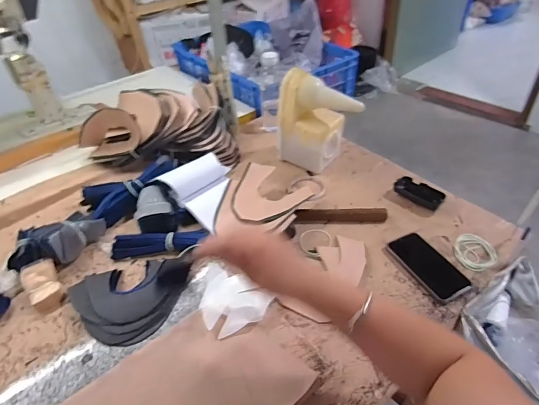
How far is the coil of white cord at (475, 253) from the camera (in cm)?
69.9
